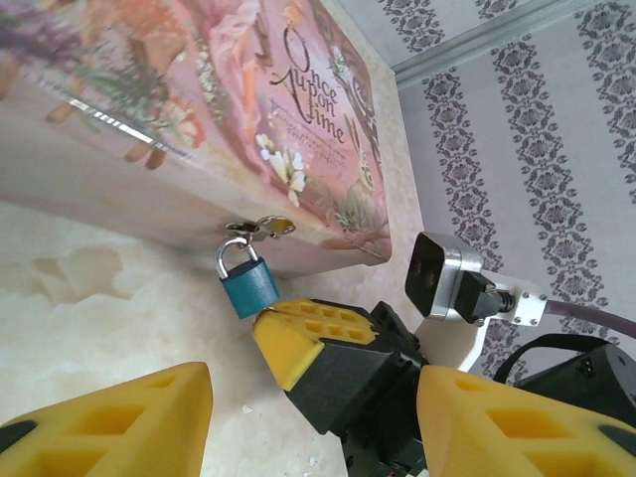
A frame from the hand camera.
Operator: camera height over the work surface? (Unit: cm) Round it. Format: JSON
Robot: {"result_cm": 18}
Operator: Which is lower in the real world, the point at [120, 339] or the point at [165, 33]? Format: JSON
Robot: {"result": "point at [120, 339]"}
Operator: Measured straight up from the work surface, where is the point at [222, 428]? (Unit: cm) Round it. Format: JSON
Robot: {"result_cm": 0}
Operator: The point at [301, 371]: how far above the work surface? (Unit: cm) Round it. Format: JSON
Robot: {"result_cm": 6}
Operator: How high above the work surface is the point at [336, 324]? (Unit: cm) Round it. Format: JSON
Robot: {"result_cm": 7}
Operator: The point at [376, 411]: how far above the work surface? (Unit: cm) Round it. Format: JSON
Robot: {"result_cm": 8}
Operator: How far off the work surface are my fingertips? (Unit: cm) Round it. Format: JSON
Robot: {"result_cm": 13}
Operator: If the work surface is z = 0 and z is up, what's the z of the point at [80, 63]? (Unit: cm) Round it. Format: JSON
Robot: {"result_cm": 9}
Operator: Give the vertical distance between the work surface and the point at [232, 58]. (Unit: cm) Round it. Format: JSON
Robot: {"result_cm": 8}
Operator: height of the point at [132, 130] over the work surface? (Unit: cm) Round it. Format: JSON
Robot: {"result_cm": 9}
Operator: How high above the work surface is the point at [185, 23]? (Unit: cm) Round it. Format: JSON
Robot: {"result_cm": 9}
